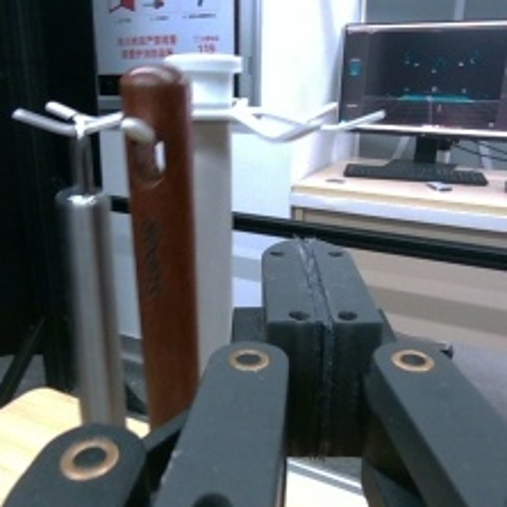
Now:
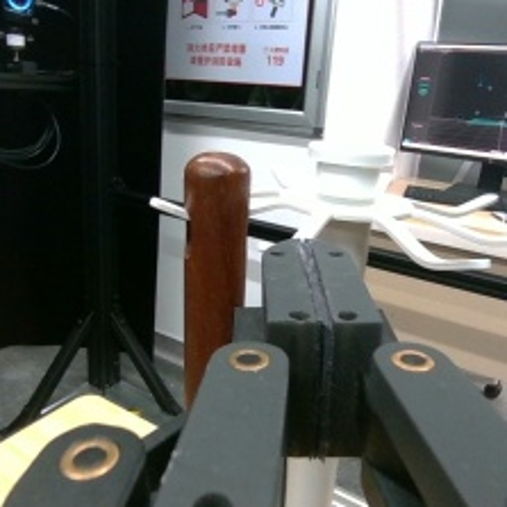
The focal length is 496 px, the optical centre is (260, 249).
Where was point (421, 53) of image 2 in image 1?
[350, 35]
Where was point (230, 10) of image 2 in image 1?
[157, 1]
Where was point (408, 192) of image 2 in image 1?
[347, 170]
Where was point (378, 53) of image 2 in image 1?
[307, 36]
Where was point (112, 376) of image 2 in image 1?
[71, 380]
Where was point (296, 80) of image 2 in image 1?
hidden
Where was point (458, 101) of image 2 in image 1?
[388, 79]
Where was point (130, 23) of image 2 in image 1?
[55, 19]
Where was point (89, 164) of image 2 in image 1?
[26, 166]
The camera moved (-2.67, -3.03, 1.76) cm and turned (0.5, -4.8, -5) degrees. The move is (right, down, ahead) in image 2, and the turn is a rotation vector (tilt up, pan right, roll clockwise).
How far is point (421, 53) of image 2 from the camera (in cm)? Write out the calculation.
Match in image 1: (350, 35)
Lens distortion: small
Corrected for the turn = (350, 35) rotated by (-0.5, 4.8, 5) degrees = (412, 46)
Shift in x = 412 - 421 = -9 px, too small to triangulate
Depth by eye ~ 159.5 cm
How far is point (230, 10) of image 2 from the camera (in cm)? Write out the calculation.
Match in image 1: (157, 1)
Lens distortion: small
Corrected for the turn = (157, 1) rotated by (-0.5, 4.8, 5) degrees = (221, 3)
Shift in x = 221 - 230 = -9 px, too small to triangulate
Depth by eye ~ 146.1 cm
